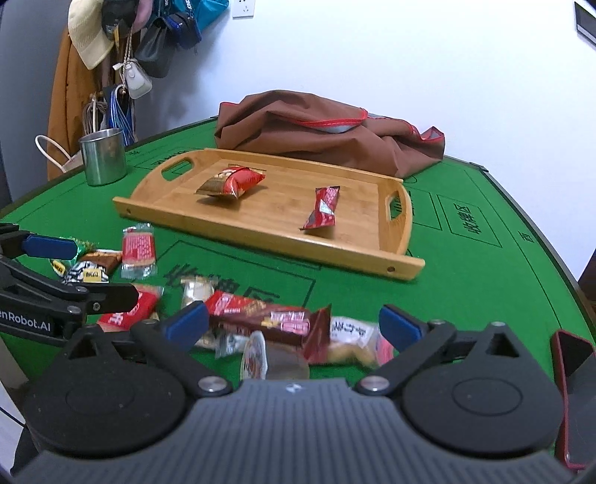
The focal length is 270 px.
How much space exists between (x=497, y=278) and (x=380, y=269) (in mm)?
178

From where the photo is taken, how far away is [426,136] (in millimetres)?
748

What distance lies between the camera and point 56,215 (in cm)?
31.5

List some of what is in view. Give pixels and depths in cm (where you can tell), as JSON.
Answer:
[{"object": "long red-brown bar", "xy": [268, 318], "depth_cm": 17.1}, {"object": "tray", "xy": [282, 238], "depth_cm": 27.1}, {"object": "pale snack packet", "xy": [350, 335], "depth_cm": 17.4}, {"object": "red-edged phone", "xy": [571, 375]}]

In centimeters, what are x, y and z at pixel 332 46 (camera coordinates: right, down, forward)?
(12.5, -62.7, 75.3)

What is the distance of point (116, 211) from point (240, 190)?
18.8 centimetres

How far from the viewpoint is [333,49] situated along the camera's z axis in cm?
75.7

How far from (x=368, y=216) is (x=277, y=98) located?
31.2cm

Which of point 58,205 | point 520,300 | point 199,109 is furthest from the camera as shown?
point 199,109

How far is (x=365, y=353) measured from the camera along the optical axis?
168 millimetres

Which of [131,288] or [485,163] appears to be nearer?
[131,288]

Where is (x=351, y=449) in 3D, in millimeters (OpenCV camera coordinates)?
(10, 37, 37)

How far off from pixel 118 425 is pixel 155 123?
1.35m

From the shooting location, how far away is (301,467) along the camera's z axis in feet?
0.11

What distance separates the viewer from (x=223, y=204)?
0.35 meters

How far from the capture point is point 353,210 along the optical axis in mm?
367

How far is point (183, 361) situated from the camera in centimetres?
6.4

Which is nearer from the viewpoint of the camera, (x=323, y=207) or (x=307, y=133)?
(x=323, y=207)
